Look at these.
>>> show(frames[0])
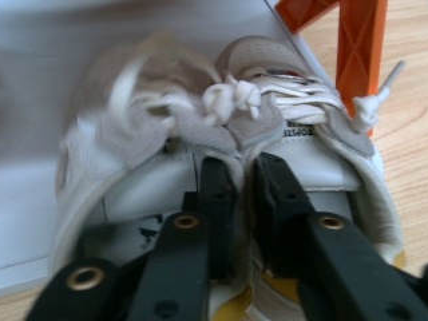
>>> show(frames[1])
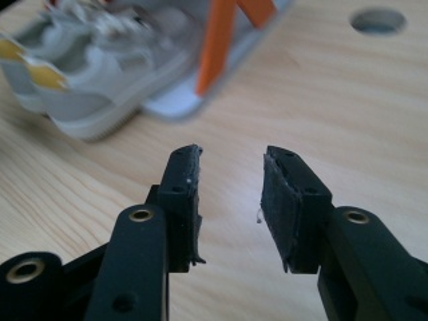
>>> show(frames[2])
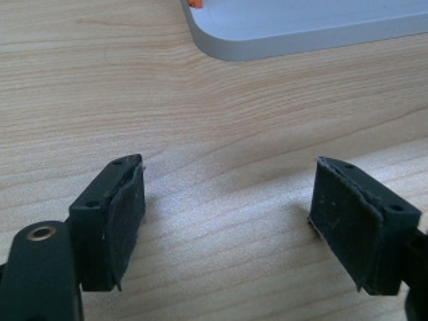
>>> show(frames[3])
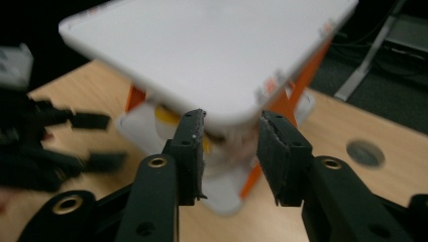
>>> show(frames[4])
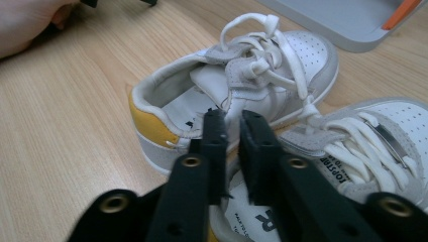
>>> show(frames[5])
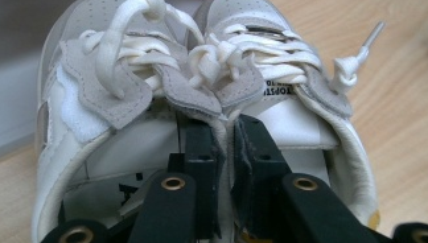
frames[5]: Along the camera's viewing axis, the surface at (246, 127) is 4 inches out.
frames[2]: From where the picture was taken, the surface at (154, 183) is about 4 inches away.
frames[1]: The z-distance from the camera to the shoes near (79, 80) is 8 inches.
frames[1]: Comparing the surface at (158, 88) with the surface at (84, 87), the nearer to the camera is the surface at (84, 87).
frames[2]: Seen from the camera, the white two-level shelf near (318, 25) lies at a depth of 6 inches.
